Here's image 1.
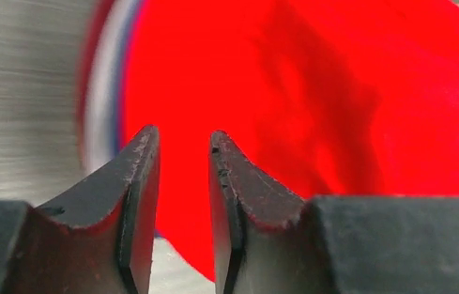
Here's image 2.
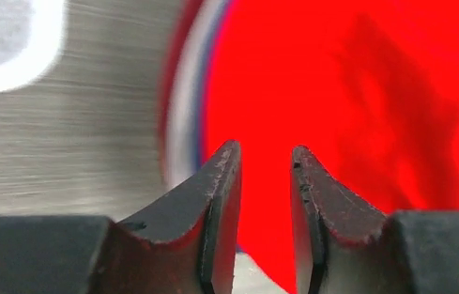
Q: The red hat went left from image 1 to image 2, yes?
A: No.
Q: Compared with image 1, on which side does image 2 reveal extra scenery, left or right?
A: Left.
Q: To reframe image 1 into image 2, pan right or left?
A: Left.
